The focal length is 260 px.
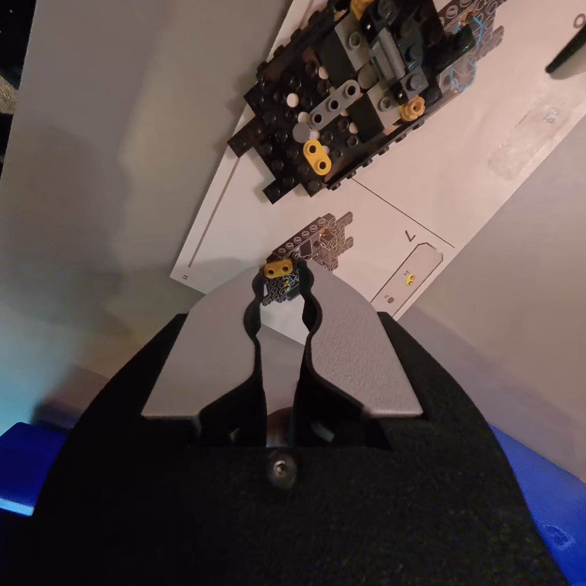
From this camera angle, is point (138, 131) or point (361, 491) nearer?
point (361, 491)

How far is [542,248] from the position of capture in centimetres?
14.6

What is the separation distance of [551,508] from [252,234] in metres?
0.203

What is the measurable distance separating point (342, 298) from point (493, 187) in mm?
100

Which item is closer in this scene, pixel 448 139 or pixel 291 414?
pixel 448 139

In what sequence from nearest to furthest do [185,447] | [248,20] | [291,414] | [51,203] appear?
[185,447] < [248,20] < [51,203] < [291,414]

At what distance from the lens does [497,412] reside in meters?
0.199

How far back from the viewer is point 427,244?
5.65 inches

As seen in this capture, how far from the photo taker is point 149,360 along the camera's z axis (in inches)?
2.99

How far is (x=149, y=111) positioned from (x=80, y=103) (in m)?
0.031

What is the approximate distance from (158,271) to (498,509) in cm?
16.1

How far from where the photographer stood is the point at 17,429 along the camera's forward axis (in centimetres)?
19.0

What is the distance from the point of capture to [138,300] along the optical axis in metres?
0.158

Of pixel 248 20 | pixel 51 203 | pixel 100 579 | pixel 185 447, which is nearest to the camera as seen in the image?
pixel 100 579

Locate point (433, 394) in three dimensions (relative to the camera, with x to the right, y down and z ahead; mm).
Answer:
(36, 26, 69)

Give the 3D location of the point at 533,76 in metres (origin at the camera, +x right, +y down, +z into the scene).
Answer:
(0.100, -0.091, 0.112)

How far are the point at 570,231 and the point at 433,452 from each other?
0.516ft

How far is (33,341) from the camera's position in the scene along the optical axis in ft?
0.560

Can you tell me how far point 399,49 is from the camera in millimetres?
99

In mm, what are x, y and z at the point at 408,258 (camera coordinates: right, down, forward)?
(64, -19, 147)

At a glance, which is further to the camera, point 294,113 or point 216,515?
point 294,113

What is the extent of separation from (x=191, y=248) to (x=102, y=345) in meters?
0.098

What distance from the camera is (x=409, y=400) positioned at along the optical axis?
0.220ft
